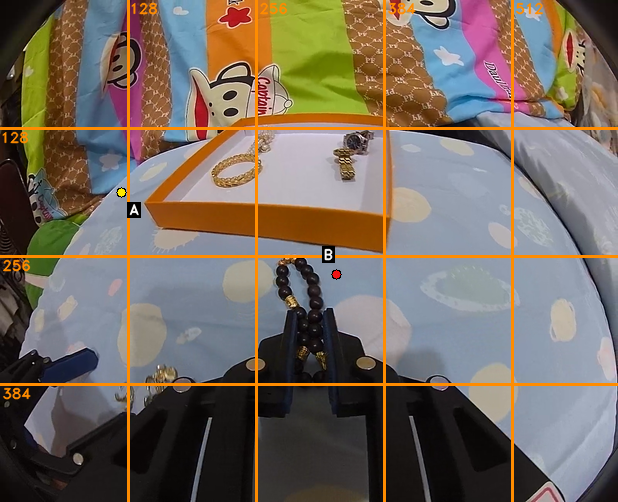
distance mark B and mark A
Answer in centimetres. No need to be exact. Somewhere around 37 cm.
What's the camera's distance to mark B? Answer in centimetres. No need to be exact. I'd estimate 15 cm.
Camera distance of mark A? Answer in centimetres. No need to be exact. That's 29 cm.
